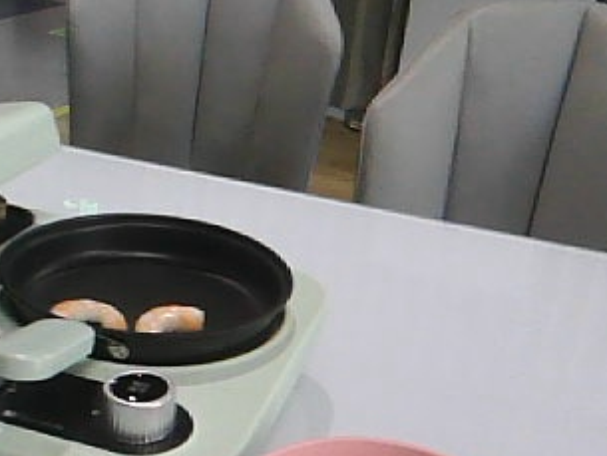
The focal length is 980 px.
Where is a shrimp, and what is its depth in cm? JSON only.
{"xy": [160, 319], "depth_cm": 52.7}
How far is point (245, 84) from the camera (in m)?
1.800
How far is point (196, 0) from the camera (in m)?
1.786
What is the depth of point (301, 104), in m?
1.728
